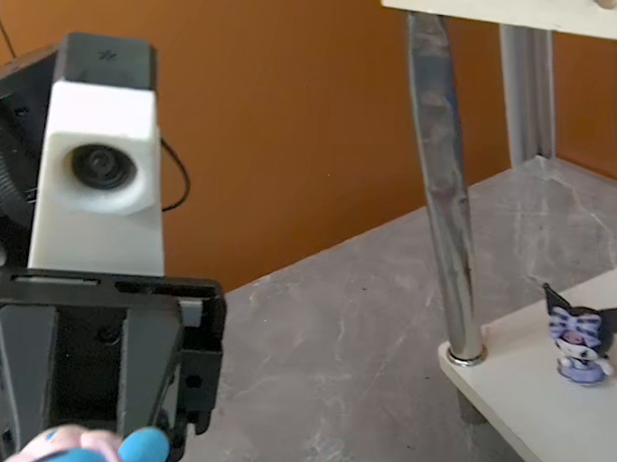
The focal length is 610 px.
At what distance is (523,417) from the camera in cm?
45.9

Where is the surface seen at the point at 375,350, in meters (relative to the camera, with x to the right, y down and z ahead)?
(0.063, 0.118, 0.652)

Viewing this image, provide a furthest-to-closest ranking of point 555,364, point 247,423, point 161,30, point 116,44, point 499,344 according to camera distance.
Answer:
point 161,30 → point 247,423 → point 499,344 → point 555,364 → point 116,44

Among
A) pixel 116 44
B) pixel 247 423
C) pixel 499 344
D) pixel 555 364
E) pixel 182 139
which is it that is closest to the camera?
pixel 116 44

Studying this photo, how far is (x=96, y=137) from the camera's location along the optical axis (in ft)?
0.539

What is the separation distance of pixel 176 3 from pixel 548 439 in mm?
560

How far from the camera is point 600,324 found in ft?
1.454

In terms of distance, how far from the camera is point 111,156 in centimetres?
17.6

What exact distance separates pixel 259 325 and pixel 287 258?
163mm

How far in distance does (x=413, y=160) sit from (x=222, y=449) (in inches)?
19.29

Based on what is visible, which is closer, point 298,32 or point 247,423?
point 247,423

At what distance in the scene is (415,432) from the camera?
55.2cm

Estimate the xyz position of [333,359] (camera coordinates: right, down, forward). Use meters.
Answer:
(0.021, 0.129, 0.654)

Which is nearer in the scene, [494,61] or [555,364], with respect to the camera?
[555,364]

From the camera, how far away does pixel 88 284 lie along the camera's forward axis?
21.4cm

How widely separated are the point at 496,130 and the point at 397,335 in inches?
15.84

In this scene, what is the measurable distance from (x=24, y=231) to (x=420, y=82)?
0.263 m

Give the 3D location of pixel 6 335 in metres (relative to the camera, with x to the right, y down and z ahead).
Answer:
(-0.100, 0.032, 0.185)

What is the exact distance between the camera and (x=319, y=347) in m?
0.674

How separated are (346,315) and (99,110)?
0.567m

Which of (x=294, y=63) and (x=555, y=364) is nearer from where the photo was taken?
(x=555, y=364)

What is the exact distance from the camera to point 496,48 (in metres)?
0.895

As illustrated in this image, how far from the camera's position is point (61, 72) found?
6.80 inches
